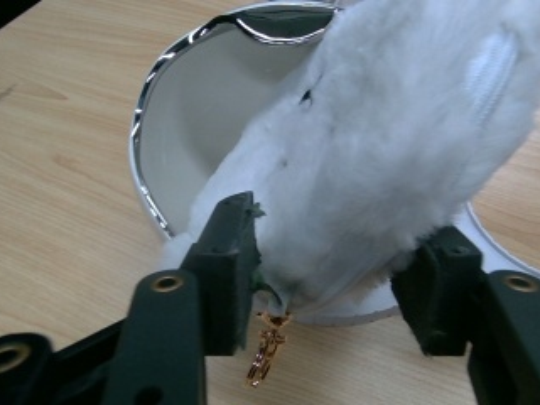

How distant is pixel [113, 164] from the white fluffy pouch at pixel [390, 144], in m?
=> 0.238 meters
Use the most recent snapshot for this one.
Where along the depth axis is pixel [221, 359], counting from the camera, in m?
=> 0.187 meters
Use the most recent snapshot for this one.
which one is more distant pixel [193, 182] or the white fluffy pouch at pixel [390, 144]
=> pixel [193, 182]
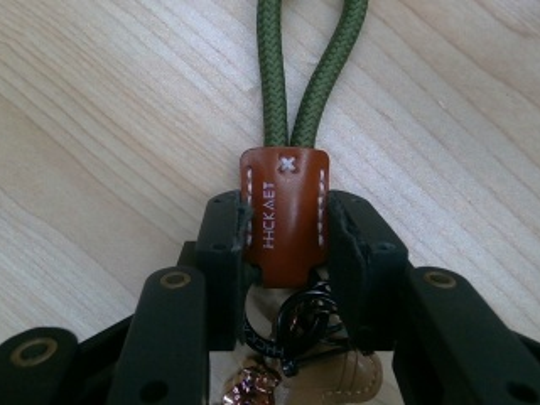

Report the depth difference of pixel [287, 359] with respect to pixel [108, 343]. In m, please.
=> 0.021 meters
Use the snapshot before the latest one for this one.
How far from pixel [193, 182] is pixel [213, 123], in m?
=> 0.030 meters
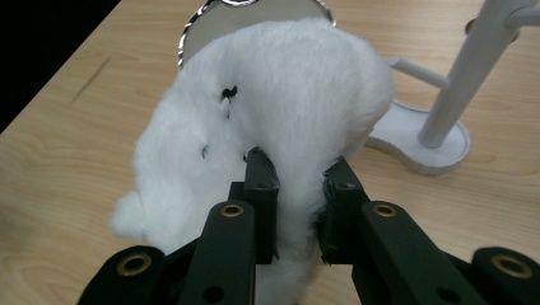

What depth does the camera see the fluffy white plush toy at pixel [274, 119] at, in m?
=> 0.089 meters
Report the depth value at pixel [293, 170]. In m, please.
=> 0.084 meters
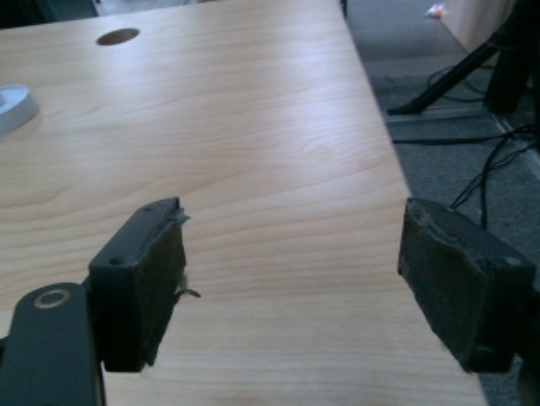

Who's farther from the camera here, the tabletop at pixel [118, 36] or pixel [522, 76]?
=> pixel [522, 76]
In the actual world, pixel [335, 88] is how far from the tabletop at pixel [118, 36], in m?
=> 0.282 meters
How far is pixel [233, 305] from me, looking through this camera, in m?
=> 0.157 meters
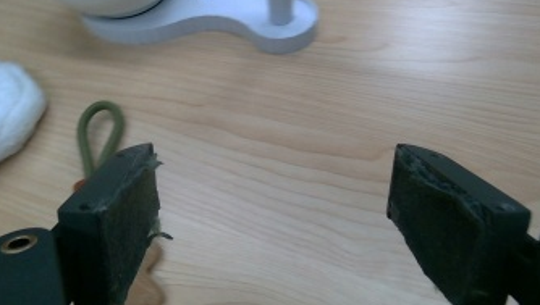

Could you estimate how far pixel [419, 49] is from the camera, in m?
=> 0.274 meters
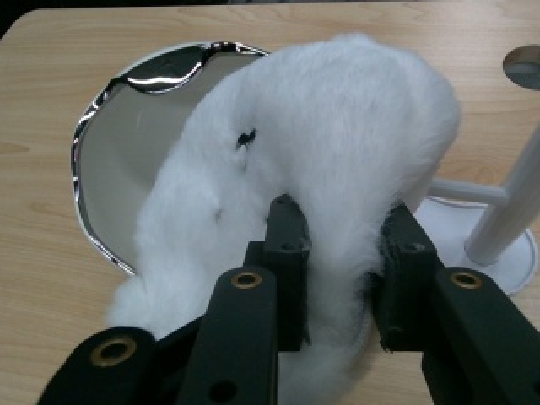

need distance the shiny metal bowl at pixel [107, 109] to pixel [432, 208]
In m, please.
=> 0.189 meters
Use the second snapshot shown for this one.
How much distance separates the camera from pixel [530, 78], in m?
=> 0.115 meters
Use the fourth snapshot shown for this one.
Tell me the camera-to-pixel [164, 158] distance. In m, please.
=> 0.237 meters
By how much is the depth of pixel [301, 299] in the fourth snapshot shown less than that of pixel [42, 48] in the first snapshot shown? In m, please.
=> 0.192 meters
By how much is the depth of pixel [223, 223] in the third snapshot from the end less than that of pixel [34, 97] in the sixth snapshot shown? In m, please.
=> 0.192 meters
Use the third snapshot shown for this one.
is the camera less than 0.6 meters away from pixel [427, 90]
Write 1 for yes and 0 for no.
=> 1
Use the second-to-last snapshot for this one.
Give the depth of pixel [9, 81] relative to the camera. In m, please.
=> 0.249 meters
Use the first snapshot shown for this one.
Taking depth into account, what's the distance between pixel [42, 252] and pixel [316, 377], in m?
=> 0.176 meters
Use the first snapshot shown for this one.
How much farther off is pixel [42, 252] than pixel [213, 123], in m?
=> 0.054 meters
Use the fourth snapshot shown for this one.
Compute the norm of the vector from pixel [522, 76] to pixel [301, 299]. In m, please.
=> 1.360 meters
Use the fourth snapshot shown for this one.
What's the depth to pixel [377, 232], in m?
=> 0.176 meters
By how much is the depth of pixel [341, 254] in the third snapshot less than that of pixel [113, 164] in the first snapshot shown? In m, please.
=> 0.185 meters
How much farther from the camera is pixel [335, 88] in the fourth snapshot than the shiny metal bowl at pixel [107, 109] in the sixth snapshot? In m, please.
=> 0.091 meters
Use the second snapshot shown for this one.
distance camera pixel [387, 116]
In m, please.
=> 0.113 meters
